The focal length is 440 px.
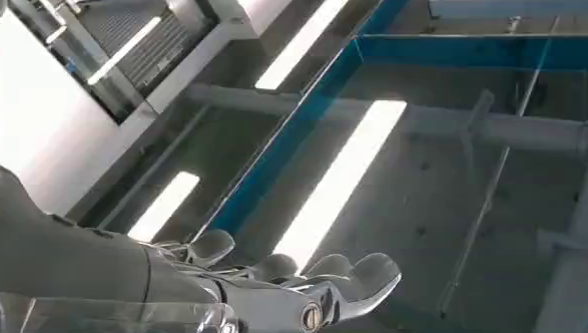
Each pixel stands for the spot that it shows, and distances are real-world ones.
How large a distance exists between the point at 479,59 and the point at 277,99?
1.357 metres

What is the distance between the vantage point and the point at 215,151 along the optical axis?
10.582ft

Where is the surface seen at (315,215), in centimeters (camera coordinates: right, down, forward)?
(9.8, 23.1, 208.9)

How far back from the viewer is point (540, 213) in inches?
93.12

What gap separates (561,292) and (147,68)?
11.081ft

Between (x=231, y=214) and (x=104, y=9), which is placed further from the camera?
(x=104, y=9)

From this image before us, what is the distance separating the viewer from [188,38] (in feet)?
12.951

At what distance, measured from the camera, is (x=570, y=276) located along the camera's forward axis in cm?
174.3

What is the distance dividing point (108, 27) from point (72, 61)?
2.428ft

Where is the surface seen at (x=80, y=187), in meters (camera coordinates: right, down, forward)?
(-1.663, 0.160, 3.338)

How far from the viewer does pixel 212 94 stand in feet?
11.755

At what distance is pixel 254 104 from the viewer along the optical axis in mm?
3281

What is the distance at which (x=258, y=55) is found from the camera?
381.7 cm

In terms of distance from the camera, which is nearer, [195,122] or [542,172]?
[542,172]

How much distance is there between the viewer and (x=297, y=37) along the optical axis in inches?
128.82

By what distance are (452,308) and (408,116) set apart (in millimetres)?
1065

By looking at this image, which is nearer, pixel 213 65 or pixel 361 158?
pixel 361 158

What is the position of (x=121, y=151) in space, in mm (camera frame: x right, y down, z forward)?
(-1422, -121, 3541)

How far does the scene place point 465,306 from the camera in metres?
2.229

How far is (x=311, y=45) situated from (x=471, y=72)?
1.166 m

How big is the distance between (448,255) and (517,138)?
0.724 meters
